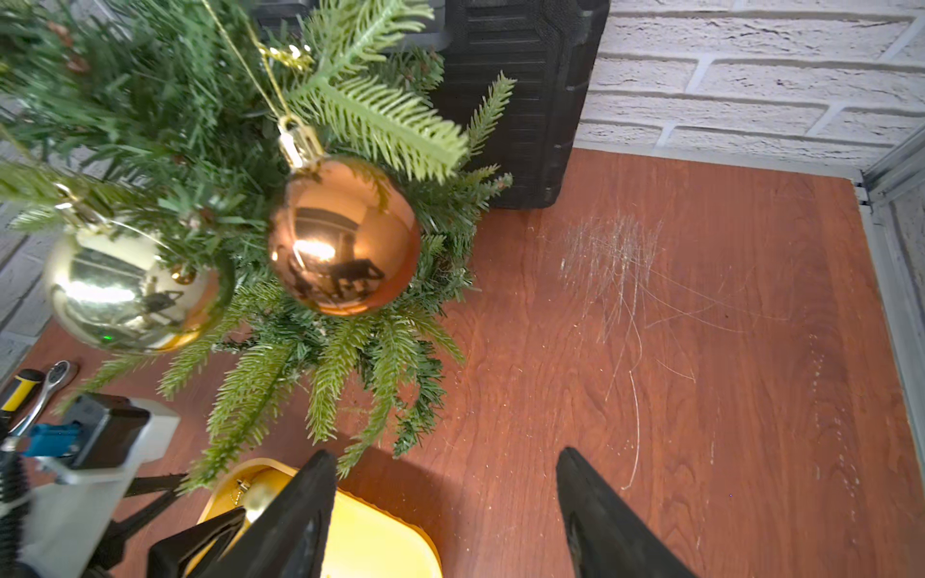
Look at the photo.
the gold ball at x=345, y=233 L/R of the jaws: Left.
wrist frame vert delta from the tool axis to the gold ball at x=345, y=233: 0.06 metres up.
